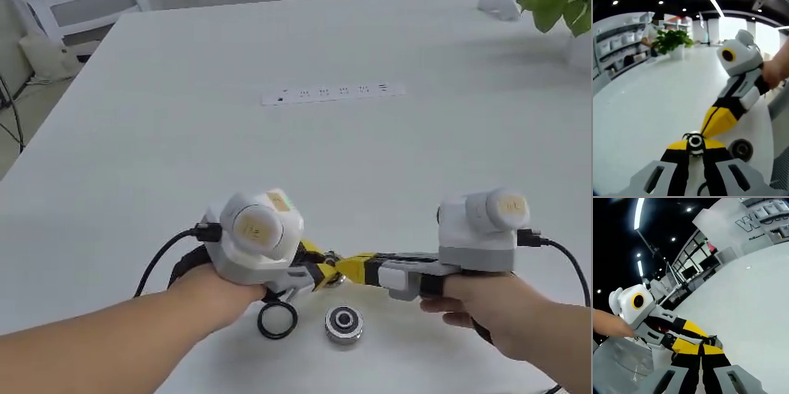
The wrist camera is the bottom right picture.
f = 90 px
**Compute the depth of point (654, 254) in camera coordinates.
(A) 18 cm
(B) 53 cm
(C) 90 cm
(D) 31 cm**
(B) 53 cm

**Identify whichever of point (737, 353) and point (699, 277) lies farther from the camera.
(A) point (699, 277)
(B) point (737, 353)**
(A) point (699, 277)

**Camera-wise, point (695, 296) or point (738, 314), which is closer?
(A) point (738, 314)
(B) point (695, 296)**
(A) point (738, 314)

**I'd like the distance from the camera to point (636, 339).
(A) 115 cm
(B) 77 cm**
(B) 77 cm

